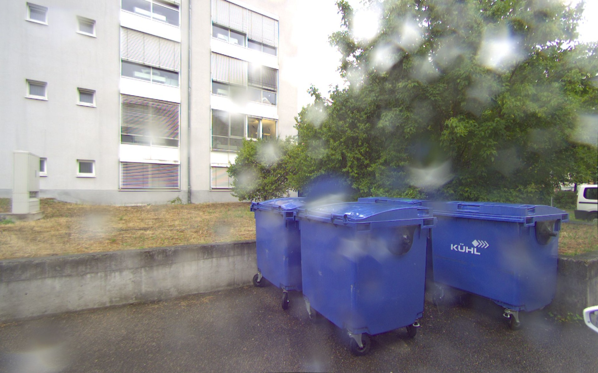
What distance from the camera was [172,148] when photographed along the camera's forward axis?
15952 mm

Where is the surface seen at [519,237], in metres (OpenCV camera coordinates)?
(2.28, 0.49, 3.21)

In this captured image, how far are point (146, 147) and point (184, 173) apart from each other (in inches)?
85.6

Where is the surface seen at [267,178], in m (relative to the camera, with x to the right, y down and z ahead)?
(-1.46, -0.43, 13.32)

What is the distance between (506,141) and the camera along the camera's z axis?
779 centimetres

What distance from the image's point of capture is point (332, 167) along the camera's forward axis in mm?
9560

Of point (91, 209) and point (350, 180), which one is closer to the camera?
point (350, 180)

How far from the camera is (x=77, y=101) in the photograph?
13.6 m

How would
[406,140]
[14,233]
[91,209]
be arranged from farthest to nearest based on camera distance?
[91,209]
[406,140]
[14,233]

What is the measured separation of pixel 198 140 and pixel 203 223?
1058cm

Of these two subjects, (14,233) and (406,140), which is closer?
(14,233)

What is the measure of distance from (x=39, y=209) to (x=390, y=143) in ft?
32.5

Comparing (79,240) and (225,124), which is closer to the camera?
(79,240)

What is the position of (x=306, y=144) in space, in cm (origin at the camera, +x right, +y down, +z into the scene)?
(16, -141, 1007)

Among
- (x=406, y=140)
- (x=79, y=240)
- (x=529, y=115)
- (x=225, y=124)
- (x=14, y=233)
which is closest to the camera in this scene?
(x=79, y=240)

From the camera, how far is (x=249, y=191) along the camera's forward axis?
44.1 feet

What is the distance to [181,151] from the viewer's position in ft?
52.9

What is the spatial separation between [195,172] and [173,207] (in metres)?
5.03

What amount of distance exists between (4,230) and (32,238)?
1456mm

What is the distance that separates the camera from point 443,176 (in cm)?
825

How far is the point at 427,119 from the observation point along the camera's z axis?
7420mm

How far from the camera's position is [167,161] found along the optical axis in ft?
51.4

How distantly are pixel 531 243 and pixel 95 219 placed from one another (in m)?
8.51
